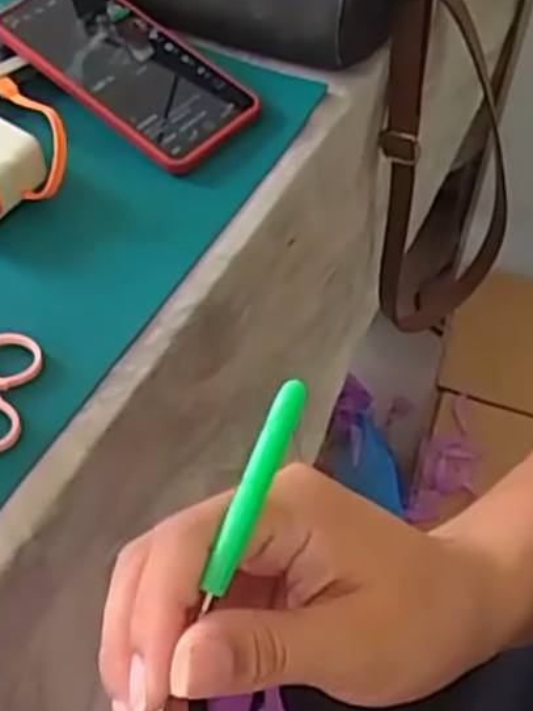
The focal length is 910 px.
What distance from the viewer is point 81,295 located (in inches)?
18.73

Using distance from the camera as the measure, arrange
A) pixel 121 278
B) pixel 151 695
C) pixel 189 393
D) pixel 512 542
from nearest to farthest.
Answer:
1. pixel 151 695
2. pixel 512 542
3. pixel 121 278
4. pixel 189 393

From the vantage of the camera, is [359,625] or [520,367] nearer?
[359,625]

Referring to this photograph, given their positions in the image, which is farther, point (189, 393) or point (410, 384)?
point (410, 384)

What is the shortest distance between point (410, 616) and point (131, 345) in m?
0.236

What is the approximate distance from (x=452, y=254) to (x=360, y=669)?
1207mm

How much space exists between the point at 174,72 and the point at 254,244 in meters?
0.125

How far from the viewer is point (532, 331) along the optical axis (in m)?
1.308

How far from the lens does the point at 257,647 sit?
9.81 inches

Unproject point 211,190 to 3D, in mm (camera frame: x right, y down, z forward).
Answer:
(-32, -96, 523)

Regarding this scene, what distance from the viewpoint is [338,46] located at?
55.4cm

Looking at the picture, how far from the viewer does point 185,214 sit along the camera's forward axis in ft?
1.676

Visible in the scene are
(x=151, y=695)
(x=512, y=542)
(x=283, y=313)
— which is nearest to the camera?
(x=151, y=695)

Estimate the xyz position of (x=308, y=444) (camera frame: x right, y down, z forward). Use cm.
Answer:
(3.4, 7.3, 75.8)

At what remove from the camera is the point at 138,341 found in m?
0.462

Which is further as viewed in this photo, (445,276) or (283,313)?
(445,276)

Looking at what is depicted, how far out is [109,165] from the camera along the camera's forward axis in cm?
52.0

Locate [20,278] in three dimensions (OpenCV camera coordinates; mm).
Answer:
(-131, -41, 480)

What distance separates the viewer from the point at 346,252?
0.676 meters

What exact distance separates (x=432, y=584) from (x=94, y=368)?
228 millimetres

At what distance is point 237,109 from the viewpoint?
1.785 feet

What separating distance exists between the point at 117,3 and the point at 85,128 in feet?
0.331

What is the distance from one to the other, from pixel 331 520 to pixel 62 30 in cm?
40.4
